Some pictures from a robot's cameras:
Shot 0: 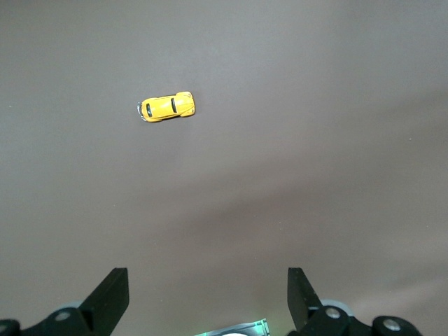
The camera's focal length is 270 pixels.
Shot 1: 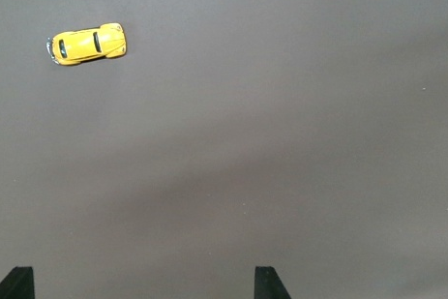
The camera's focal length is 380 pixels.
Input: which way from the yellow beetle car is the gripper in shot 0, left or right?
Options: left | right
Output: right
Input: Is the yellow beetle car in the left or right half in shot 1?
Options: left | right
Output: left
